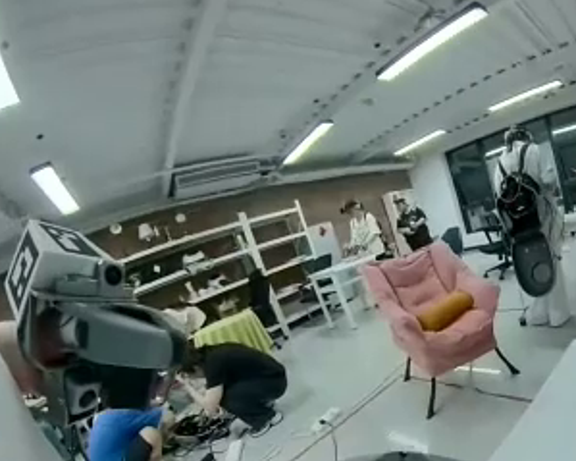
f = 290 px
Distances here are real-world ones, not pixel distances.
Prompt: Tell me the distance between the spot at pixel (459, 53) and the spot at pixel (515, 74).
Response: Close to 1.252 metres.

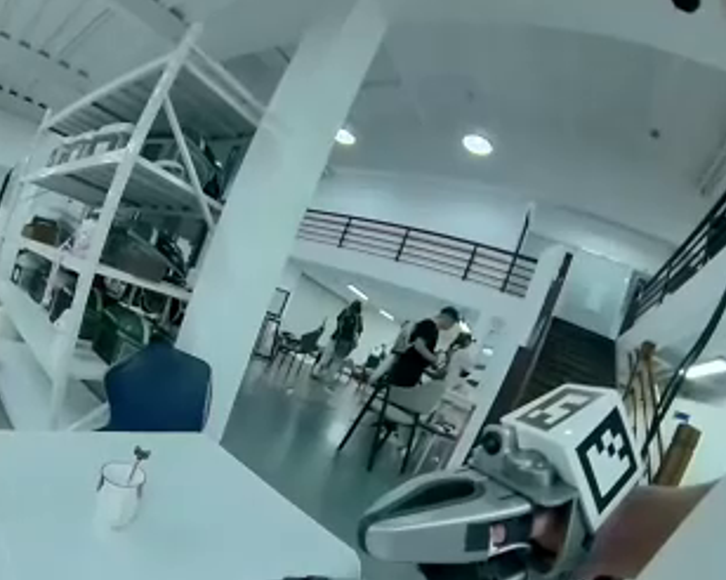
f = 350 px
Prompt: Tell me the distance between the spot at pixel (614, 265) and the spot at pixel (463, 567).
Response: Close to 7.744 metres.

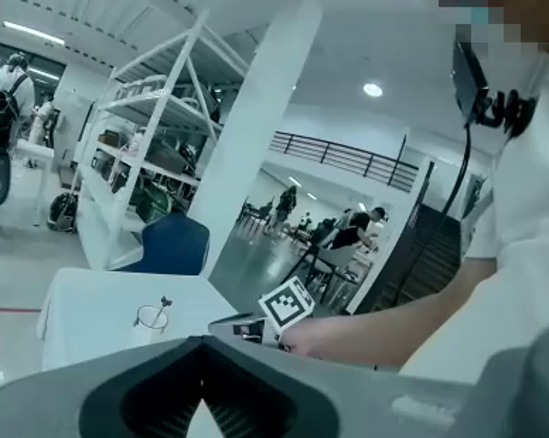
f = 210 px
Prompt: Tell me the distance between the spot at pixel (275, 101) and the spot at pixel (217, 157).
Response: Close to 0.536 metres.

